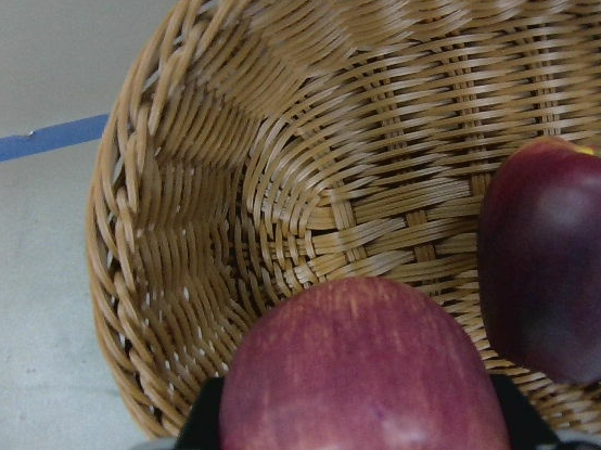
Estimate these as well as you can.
### How far away does pixel [352, 312] sit from the point where this was shot?
roughly 13.3 cm

### need distance pixel [356, 85] to pixel [317, 81]
roughly 1.6 cm

### Which is the closer of the two, pixel [97, 174] or pixel [600, 382]?
pixel [97, 174]

### Is pixel [317, 81] at less than 50 cm from the camera?
yes

### How far away does pixel [356, 85] sit from the point where this was shot?
roughly 20.3 cm

### i need the depth for pixel [16, 315]
roughly 23.9 cm

